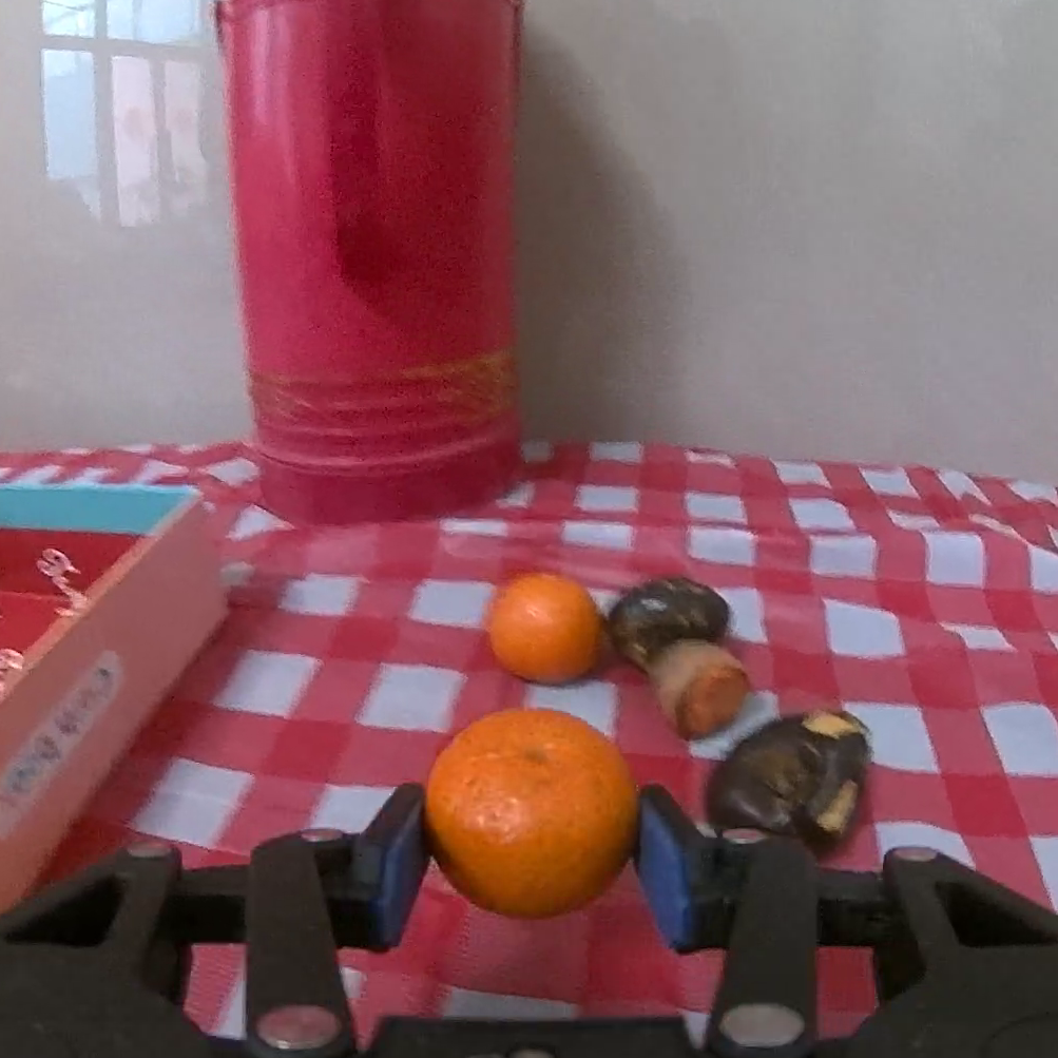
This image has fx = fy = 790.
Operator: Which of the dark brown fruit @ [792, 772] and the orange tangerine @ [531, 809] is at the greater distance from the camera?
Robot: the dark brown fruit
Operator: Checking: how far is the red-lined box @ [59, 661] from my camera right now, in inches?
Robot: The camera is 8.0 inches from the red-lined box @ [59, 661].
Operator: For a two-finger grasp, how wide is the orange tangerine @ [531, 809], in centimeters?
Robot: I'd put it at 3.4 centimeters.
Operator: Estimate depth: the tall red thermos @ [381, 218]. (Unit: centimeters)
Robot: Looks like 30.1 centimeters.
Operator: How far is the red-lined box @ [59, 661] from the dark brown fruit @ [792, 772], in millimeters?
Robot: Just about 215 millimeters.
